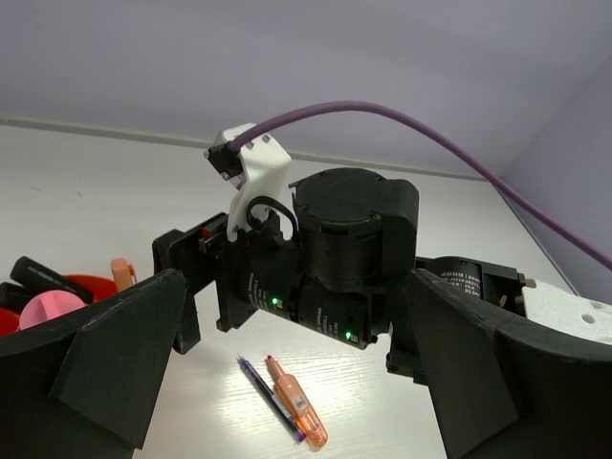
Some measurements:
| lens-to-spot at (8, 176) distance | 50 centimeters. |
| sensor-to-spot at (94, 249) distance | 47 centimeters. |
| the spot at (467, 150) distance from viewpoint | 91 centimeters. |
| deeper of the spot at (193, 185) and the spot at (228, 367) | The spot at (193, 185). |
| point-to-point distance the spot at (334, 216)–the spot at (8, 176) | 53 centimeters. |
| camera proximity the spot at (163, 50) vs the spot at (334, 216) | The spot at (334, 216). |
